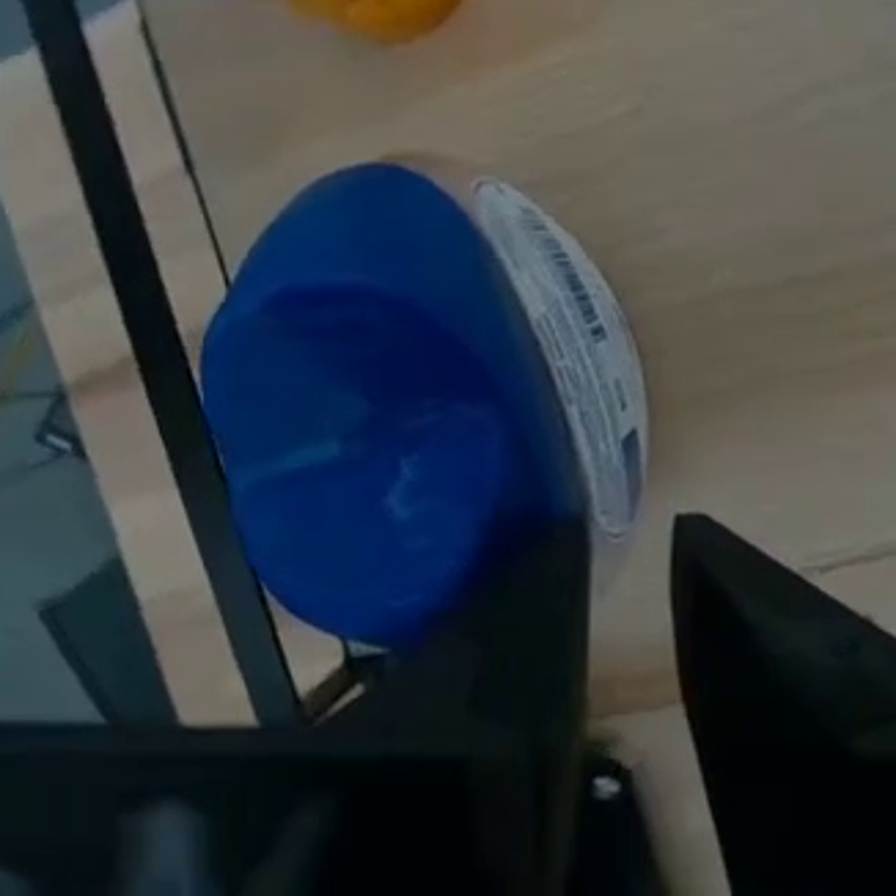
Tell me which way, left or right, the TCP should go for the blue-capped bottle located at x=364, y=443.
From what I can see, left.
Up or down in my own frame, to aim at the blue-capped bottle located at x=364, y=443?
Up, in the camera frame.
